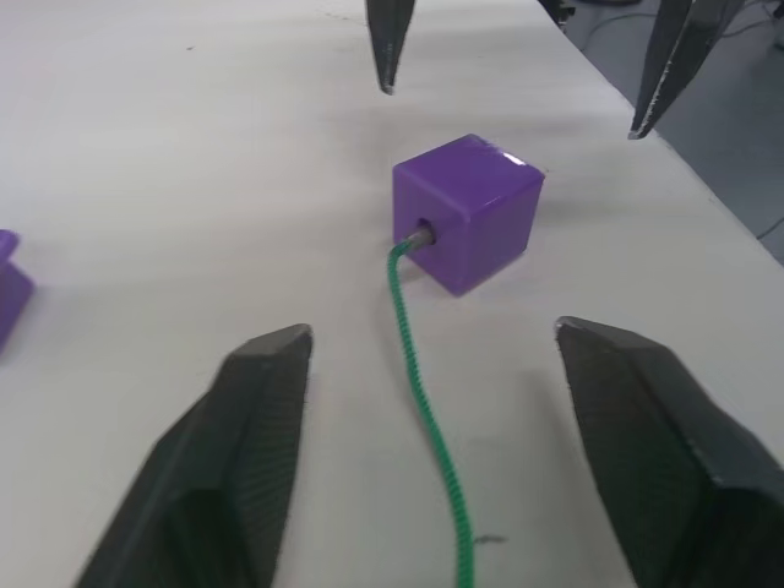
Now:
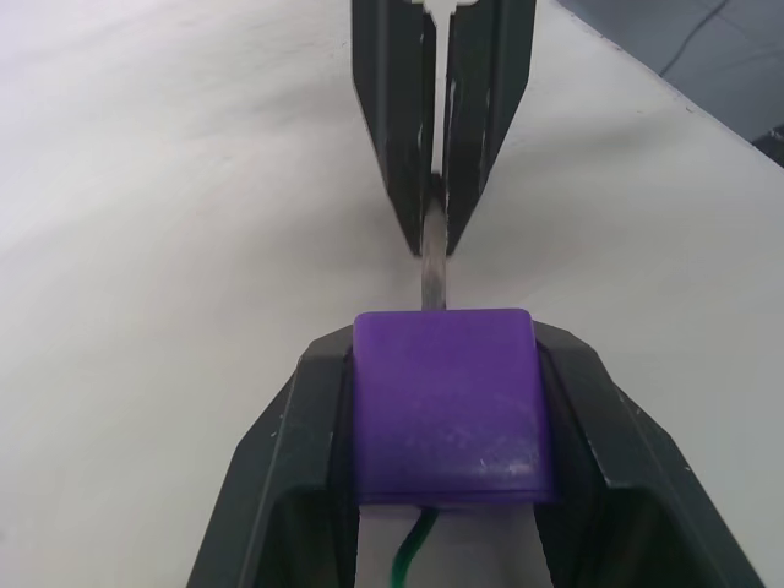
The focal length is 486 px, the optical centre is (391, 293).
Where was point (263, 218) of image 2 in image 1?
[356, 196]
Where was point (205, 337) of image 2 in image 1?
[288, 255]
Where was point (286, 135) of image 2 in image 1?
[391, 150]
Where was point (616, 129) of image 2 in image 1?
[645, 210]
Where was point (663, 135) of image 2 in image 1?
[681, 224]
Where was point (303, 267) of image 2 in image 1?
[374, 232]
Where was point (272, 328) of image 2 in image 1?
[338, 263]
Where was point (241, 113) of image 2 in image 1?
[364, 129]
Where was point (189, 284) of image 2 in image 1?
[288, 222]
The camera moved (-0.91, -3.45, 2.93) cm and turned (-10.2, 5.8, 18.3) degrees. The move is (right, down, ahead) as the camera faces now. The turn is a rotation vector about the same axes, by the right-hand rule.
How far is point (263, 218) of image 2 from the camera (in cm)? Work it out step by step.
Same point in image 1: (356, 196)
Lens distortion: small
Without the rotation = (356, 196) rotated by (10.2, -5.8, -18.3) degrees = (258, 126)
Parallax in y = 126 - 218 = -92 px
Pixels from centre = 126 - 293 = -167 px
Depth = (focal length × move down - pixels from centre × move ahead) / parallax = (486 × (-3.45) - (-167) × 2.93) / (-92) = (-1676.7 - (-489.31)) / (-92) = -1187.39 / (-92) = 12.9 cm
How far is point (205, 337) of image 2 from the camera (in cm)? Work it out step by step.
Same point in image 1: (288, 255)
Lens distortion: small
Without the rotation = (288, 255) rotated by (10.2, -5.8, -18.3) degrees = (211, 210)
Parallax in y = 210 - 337 = -127 px
Pixels from centre = 210 - 293 = -83 px
Depth = (focal length × move down - pixels from centre × move ahead) / parallax = (486 × (-3.45) - (-83) × 2.93) / (-127) = (-1676.7 - (-243.19)) / (-127) = -1433.51 / (-127) = 11.3 cm
